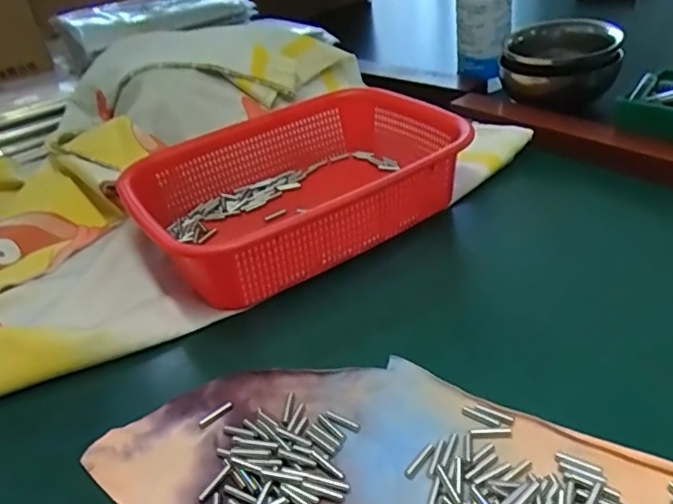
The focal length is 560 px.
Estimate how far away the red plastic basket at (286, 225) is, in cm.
52.0
